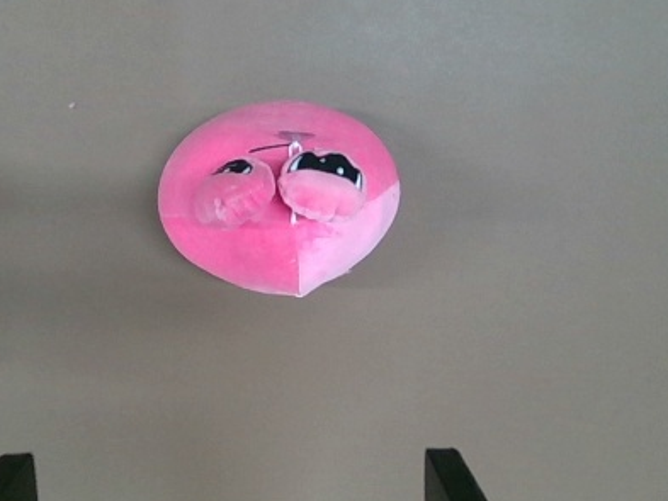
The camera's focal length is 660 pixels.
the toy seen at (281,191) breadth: 168 millimeters
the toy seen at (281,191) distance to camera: 427 millimeters
